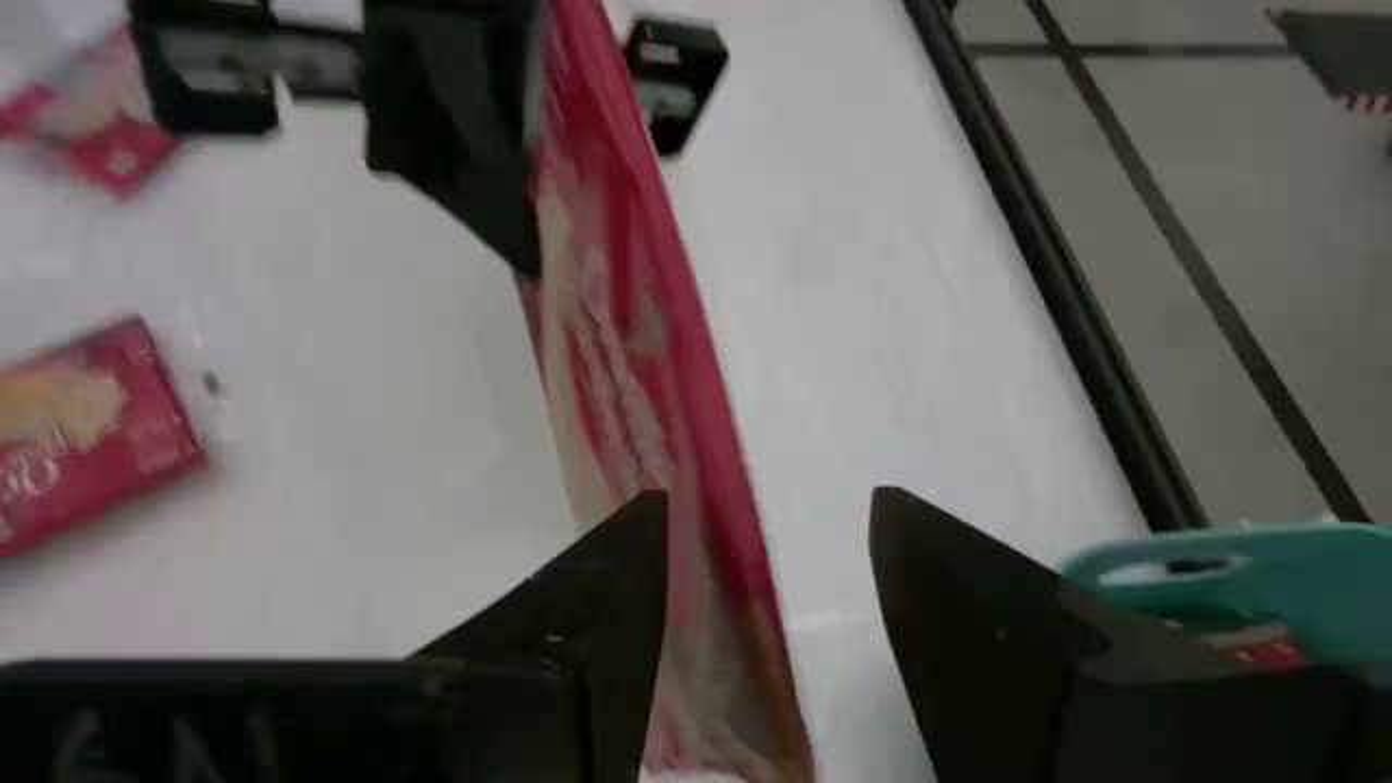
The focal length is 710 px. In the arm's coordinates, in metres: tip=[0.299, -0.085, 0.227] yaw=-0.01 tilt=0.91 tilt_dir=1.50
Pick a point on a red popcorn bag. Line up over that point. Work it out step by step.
Red popcorn bag: at (98, 444)
Where the gripper would land: (681, 718)
Offset right in the picture ≈ -0.273 m
Offset up in the picture ≈ 0.108 m
Picture right, in the arm's axes = (cos(yaw), sin(yaw)) = (cos(-0.01), sin(-0.01)) = (1.000, -0.010)
Picture up, in the arm's axes = (-sin(yaw), cos(yaw)) = (0.010, 1.000)
Move = offset right × picture right + offset up × picture up = -0.273 × (1.000, -0.010) + 0.108 × (0.010, 1.000) = (-0.272, 0.111) m
New position = tip + move = (0.299, -0.085) + (-0.272, 0.111) = (0.027, 0.026) m
Length of the move = √((-0.272)² + 0.111²) = 0.294 m
Lined up before moving (within 0.02 m)? 0.294 ≥ 0.02, so no
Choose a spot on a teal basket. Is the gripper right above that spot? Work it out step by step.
Teal basket: at (1301, 575)
Where the gripper would land: (681, 718)
Offset right in the picture ≈ 0.230 m
Offset up in the picture ≈ 0.040 m
Picture right, in the arm's axes = (cos(yaw), sin(yaw)) = (cos(-0.01), sin(-0.01)) = (1.000, -0.010)
Picture up, in the arm's axes = (-sin(yaw), cos(yaw)) = (0.010, 1.000)
Move = offset right × picture right + offset up × picture up = 0.230 × (1.000, -0.010) + 0.040 × (0.010, 1.000) = (0.230, 0.038) m
New position = tip + move = (0.299, -0.085) + (0.230, 0.038) = (0.529, -0.047) m
Length of the move = √(0.230² + 0.038²) = 0.233 m
Lined up (within 0.02 m)? 0.233 ≥ 0.02, so no
